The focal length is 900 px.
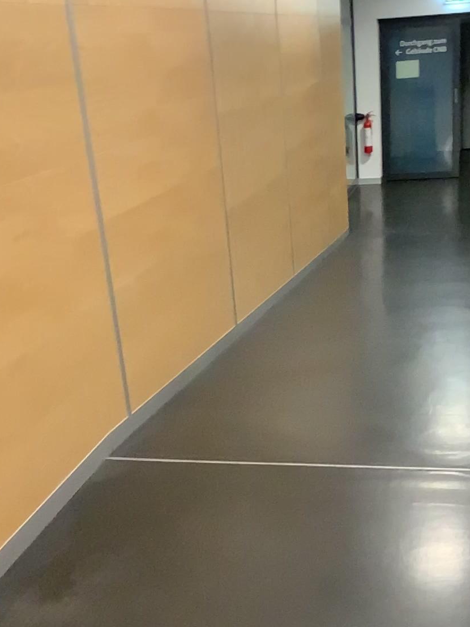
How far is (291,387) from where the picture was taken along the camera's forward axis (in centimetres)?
399

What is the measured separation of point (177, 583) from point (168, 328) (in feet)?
5.95

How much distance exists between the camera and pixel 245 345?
15.7 ft

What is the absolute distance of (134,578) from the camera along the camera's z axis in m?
2.53

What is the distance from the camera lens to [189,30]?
15.0 feet

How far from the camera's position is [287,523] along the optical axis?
276 cm

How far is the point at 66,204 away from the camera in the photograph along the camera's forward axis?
3.14 meters

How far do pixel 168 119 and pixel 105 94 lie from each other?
0.81m

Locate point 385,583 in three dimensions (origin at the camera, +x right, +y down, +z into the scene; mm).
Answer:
(408, 733, 2395)

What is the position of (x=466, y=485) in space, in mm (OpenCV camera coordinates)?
(755, 561, 2883)

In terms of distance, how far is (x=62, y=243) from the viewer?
3.10 metres

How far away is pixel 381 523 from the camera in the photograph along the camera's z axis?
8.86 ft

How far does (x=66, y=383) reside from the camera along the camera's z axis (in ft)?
10.2

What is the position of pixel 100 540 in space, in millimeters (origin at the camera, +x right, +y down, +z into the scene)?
(-413, 699, 2763)
